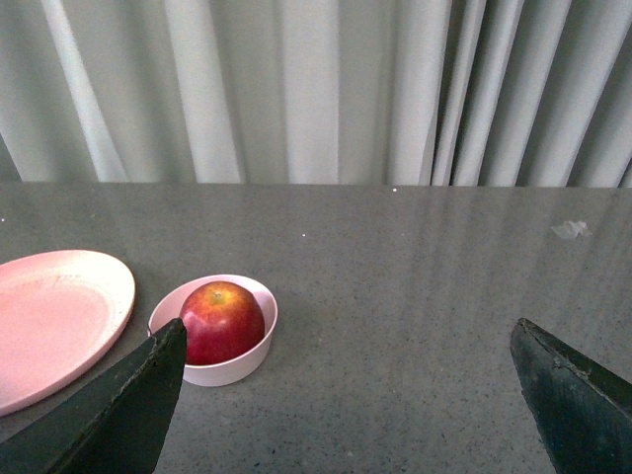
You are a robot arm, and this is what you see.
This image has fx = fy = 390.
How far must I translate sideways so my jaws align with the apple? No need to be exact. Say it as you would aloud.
Left eighty-nine millimetres
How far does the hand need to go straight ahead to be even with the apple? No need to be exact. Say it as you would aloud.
One hundred eighty-three millimetres
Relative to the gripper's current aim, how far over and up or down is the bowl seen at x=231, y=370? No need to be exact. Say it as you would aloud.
Left eighty-three millimetres; down two hundred one millimetres
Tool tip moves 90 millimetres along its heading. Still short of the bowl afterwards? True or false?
True
